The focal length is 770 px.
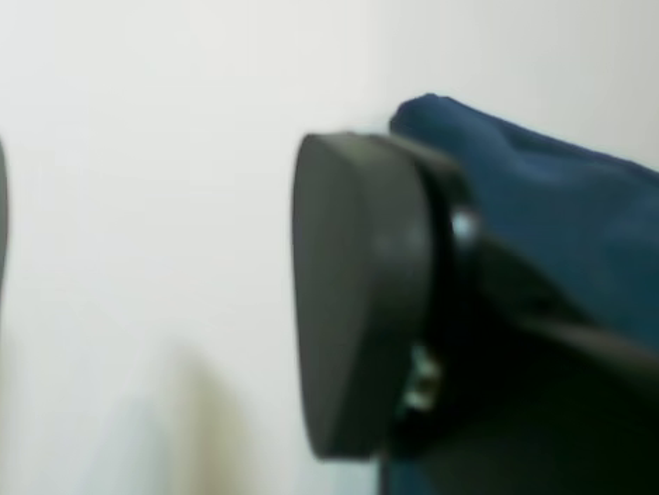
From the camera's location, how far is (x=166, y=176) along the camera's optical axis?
17.0cm

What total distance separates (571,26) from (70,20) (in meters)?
0.176

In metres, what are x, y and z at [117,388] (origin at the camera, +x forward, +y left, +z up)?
(0.157, 0.045, -0.030)

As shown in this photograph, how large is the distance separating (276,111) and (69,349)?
0.259ft

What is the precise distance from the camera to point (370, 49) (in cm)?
21.5

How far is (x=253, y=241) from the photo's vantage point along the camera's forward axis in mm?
183

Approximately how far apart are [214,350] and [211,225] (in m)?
0.029

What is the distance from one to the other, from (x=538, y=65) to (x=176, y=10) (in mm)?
130

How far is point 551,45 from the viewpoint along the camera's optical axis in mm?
265

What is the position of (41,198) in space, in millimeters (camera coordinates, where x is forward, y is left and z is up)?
(151, 60, 10)

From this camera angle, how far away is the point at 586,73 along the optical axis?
0.275 m

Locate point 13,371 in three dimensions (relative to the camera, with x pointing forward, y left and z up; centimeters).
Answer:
(14.3, 6.3, -2.5)

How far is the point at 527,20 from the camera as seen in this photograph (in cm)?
25.9

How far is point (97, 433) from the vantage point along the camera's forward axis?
15.3cm

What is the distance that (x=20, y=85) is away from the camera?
0.151 meters

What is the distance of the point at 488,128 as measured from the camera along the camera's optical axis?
225 millimetres
